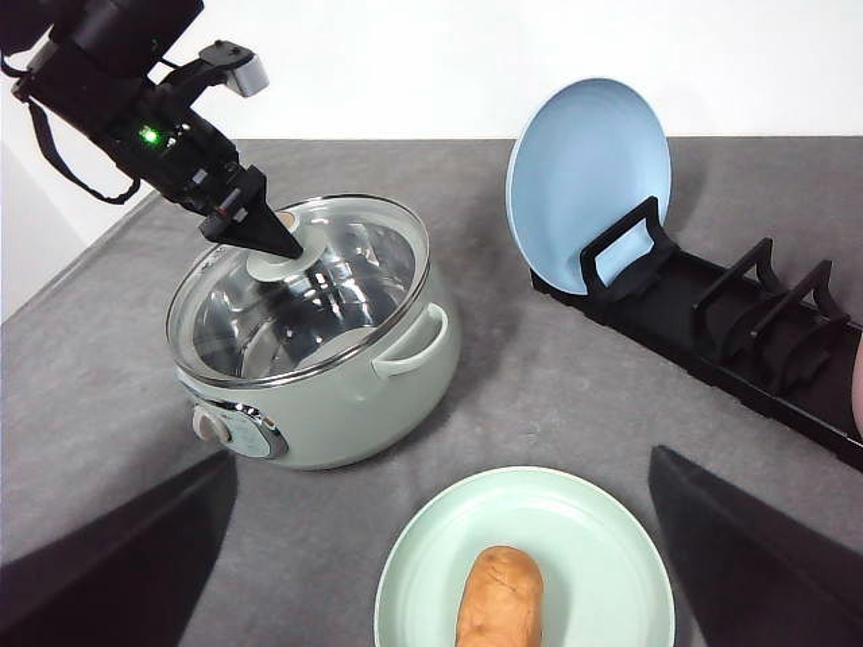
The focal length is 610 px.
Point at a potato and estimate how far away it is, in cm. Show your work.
Pixel: (499, 596)
Edge pixels: (463, 596), (541, 596)
Size in pixels = 541 - 463 = 78 px
Real size: about 5.0 cm
Depth = focal length * real size / size in pixels = 610 * 5.0 / 78 = 39.1 cm
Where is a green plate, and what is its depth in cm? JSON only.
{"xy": [567, 518], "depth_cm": 45.9}
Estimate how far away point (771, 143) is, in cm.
73.3
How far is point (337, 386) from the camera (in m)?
0.46
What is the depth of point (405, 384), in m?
0.48
